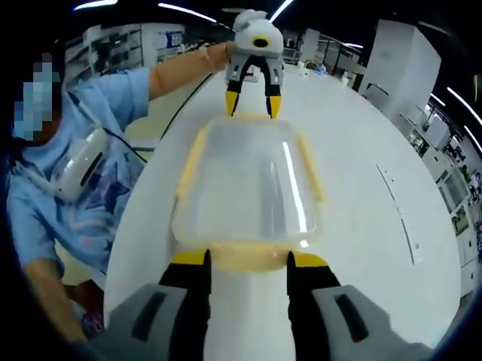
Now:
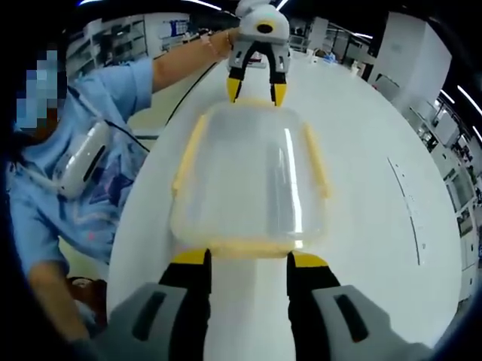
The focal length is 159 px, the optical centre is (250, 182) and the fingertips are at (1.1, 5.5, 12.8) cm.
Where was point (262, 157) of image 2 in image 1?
[257, 167]
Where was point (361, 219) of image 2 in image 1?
[354, 222]
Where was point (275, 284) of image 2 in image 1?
[273, 285]
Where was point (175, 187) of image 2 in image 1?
[178, 194]
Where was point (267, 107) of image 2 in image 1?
[263, 120]
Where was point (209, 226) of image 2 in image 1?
[209, 229]
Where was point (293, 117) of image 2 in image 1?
[288, 129]
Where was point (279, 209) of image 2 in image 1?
[274, 214]
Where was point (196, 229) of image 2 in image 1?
[196, 232]
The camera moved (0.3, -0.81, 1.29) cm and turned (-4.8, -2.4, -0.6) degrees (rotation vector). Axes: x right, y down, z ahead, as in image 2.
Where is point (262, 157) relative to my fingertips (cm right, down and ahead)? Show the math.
In image 1: (257, 167)
Lens distortion: small
Corrected for the turn = (257, 167) rotated by (4.8, 2.4, 0.6) degrees = (264, 153)
Disparity in y = 153 - 157 = -4 px, too small to triangulate
Depth ≈ 26.3 cm
Right of the camera = (x - centre x) × depth / focal length = (262 - 250) × 26.3 / 159 = 2.0 cm
Down from the camera = (y - centre y) × depth / focal length = (157 - 182) × 26.3 / 159 = -4.1 cm
From the fingertips = (right, down, depth) - fingertips = (2.0, -4.1, 26.3) - (1.1, 5.5, 12.8) = (0.9, -9.6, 13.5) cm
If I closed now, would that point be between the fingertips? no
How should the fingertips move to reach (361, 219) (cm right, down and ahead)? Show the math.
In image 1: (354, 222)
Lens distortion: too large to triangulate
Depth ≈ 21.0 cm
Right of the camera ≈ 18.3 cm
Down from the camera ≈ 6.2 cm
From the fingertips = (right, down, depth) - fingertips = (18.3, 6.2, 21.0) - (1.1, 5.5, 12.8) = (17.2, 0.7, 8.2) cm
If I closed now, would that point be between the fingertips? no
